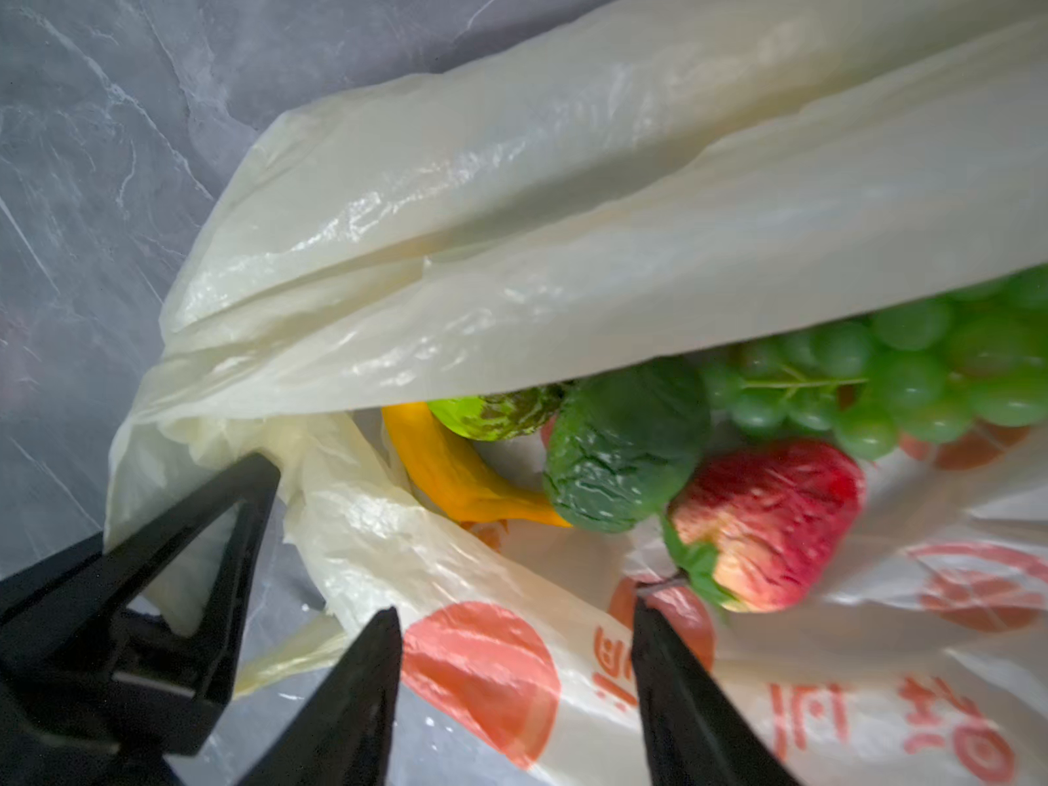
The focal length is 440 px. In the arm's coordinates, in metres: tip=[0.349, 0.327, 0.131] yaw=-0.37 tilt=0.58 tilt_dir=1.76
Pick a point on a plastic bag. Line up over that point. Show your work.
Plastic bag: pixel (382, 200)
Going straight down, the gripper lands at: (573, 529)
Offset right in the picture ≈ -0.042 m
Offset up in the picture ≈ 0.097 m
Picture right, in the arm's axes = (cos(yaw), sin(yaw)) = (cos(-0.37), sin(-0.37)) = (0.932, -0.362)
Picture up, in the arm's axes = (-sin(yaw), cos(yaw)) = (0.362, 0.932)
Move = offset right × picture right + offset up × picture up = -0.042 × (0.932, -0.362) + 0.097 × (0.362, 0.932) = (-0.004, 0.106) m
New position = tip + move = (0.349, 0.327) + (-0.004, 0.106) = (0.345, 0.433) m
Length of the move = √((-0.004)² + 0.106²) = 0.106 m
Lined up before the move (within 0.02 m)? 0.106 ≥ 0.02, so no
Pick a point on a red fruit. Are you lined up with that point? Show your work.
Red fruit: pixel (770, 503)
Going straight down, the gripper lands at: (573, 529)
Offset right in the picture ≈ 0.065 m
Offset up in the picture ≈ 0.013 m
Picture right, in the arm's axes = (cos(yaw), sin(yaw)) = (cos(-0.37), sin(-0.37)) = (0.932, -0.362)
Picture up, in the arm's axes = (-sin(yaw), cos(yaw)) = (0.362, 0.932)
Move = offset right × picture right + offset up × picture up = 0.065 × (0.932, -0.362) + 0.013 × (0.362, 0.932) = (0.065, -0.011) m
New position = tip + move = (0.349, 0.327) + (0.065, -0.011) = (0.414, 0.316) m
Length of the move = √(0.065² + (-0.011)²) = 0.066 m
Lined up (within 0.02 m)? 0.066 ≥ 0.02, so no
